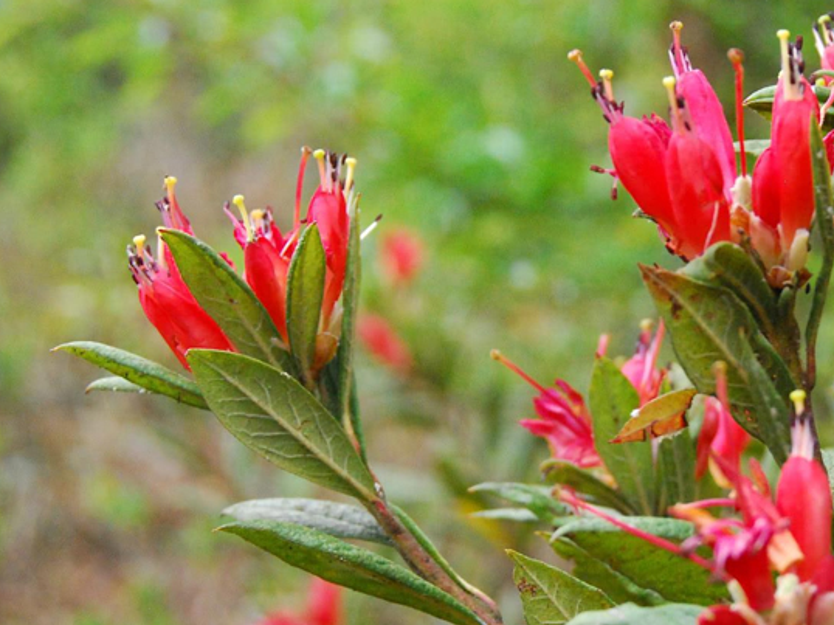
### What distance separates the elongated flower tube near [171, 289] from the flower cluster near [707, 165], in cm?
8.3 cm.

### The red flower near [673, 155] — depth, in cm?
23.1 cm.

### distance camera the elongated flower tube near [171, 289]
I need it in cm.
25.0 cm.

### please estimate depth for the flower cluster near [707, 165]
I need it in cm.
23.4 cm.

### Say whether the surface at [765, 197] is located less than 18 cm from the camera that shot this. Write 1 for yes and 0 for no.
0

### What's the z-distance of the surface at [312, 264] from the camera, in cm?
24.6 cm.

